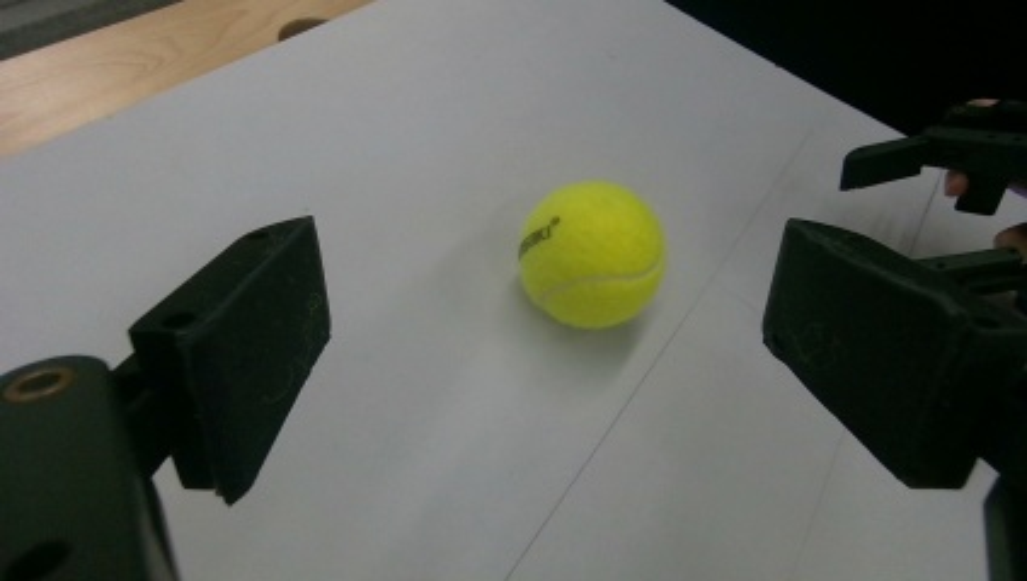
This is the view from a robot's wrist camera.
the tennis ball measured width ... 6.1 cm
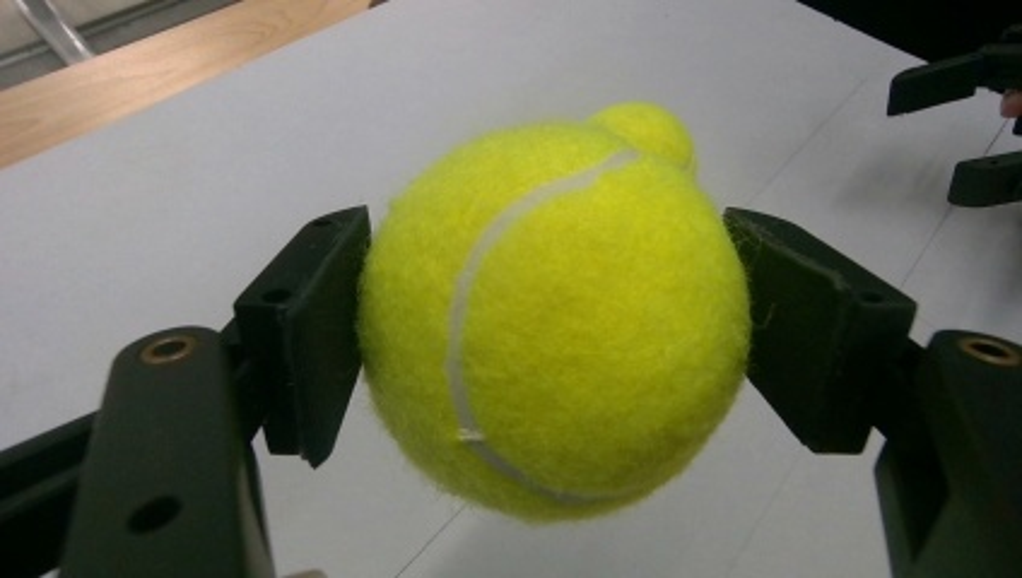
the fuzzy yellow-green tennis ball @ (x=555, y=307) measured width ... 6.6 cm
